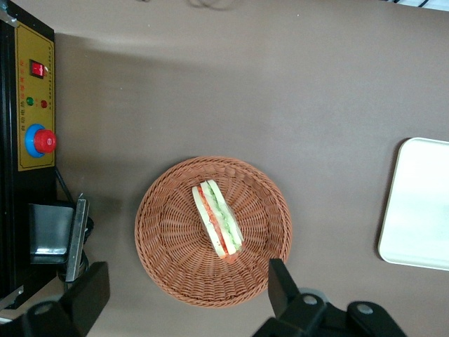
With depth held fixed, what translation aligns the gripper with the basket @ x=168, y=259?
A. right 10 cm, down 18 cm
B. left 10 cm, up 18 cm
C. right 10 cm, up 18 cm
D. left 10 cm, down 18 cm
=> D
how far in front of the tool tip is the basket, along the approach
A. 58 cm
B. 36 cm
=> B
